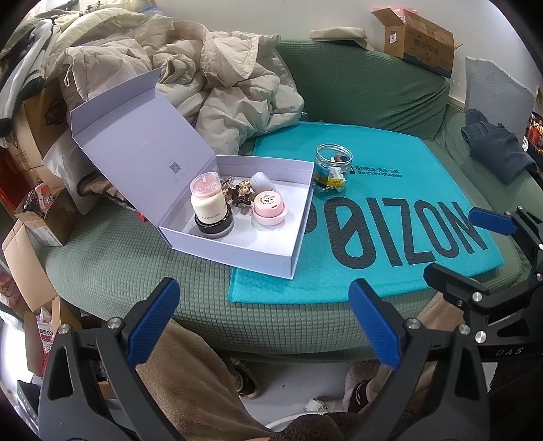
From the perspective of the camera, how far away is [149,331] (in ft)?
0.246

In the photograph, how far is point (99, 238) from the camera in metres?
0.358

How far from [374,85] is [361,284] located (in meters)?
0.797

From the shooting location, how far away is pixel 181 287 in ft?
0.953

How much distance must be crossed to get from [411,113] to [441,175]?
13.99 inches

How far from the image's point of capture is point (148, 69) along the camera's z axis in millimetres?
394

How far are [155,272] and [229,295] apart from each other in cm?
13.7

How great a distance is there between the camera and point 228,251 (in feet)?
0.929

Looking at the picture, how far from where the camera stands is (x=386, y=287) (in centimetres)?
26.6

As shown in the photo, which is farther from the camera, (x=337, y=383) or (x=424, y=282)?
(x=337, y=383)

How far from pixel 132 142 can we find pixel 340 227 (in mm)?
397

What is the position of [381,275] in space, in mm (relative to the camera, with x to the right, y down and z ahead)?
(182, 91, 282)

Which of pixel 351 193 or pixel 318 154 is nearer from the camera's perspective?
pixel 318 154

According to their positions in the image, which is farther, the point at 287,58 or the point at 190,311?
the point at 287,58

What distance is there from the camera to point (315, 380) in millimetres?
481

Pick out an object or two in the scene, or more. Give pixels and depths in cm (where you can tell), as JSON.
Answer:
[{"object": "pale lavender cardboard gift box", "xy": [258, 256], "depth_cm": 26.9}, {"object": "brown beaded trinket", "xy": [242, 196], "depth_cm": 37.8}, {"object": "green quilted sofa", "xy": [112, 265], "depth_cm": 31.4}, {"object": "dark blue folded cloth", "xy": [495, 149]}, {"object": "black round tin", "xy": [214, 228], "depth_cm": 32.9}, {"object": "pink lid", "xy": [205, 182], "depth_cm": 31.2}]

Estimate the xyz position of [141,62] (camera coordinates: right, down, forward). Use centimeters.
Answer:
(-32.3, -40.4, 35.5)

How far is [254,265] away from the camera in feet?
0.944
